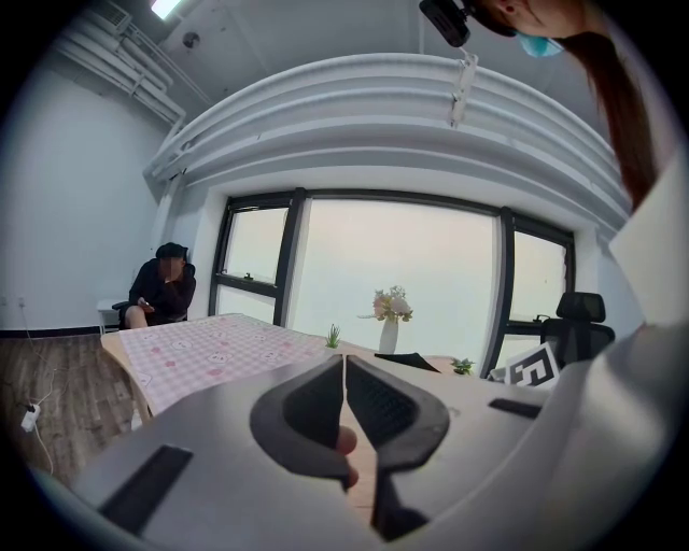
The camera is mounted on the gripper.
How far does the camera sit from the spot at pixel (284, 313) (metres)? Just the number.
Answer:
1.286
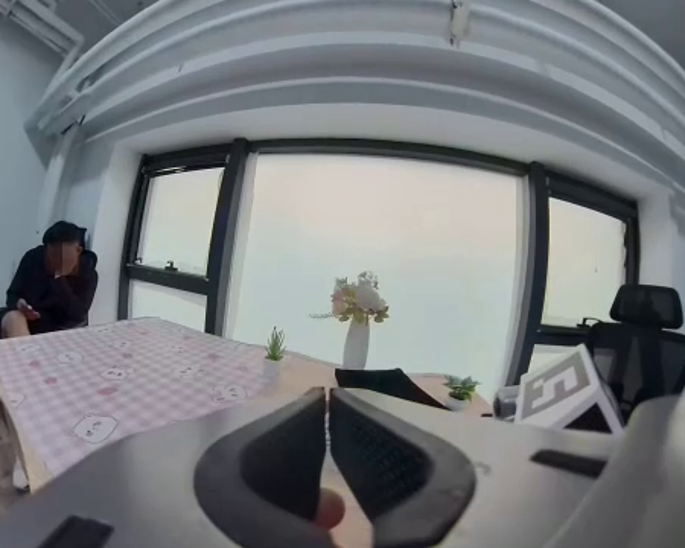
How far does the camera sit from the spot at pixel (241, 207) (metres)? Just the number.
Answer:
1.262
